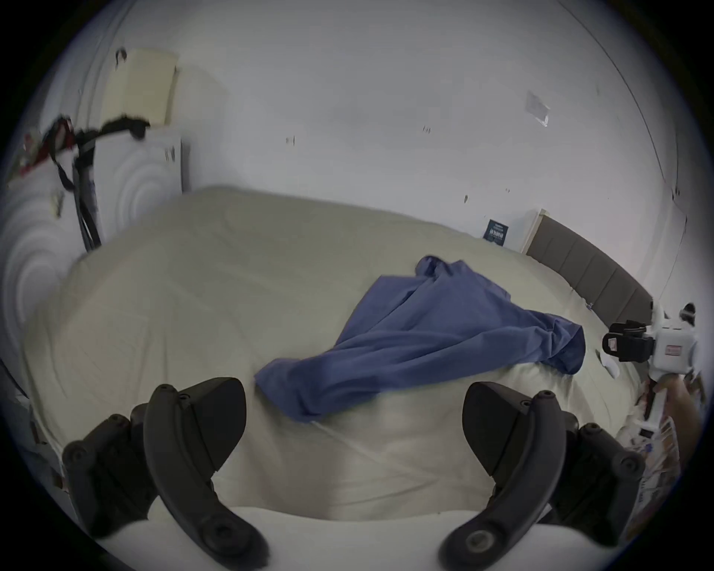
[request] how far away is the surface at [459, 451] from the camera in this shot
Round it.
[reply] 0.18m
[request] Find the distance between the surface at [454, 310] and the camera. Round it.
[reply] 0.37m
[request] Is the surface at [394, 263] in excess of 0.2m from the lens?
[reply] yes
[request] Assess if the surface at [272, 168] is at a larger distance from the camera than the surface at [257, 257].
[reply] yes
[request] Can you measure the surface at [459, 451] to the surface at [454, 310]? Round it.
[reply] 0.25m
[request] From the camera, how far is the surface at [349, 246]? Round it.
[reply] 0.54m
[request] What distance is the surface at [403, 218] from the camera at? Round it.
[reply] 0.94m
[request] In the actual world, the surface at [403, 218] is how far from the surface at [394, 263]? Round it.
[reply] 0.51m
